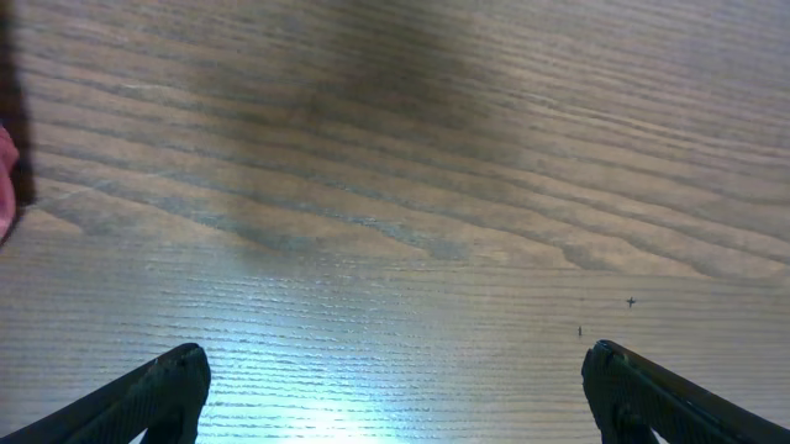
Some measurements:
[request] What is the Euclidean distance from the gripper fingertips to the garment near (9, 154)?
[reply] About 182 mm.
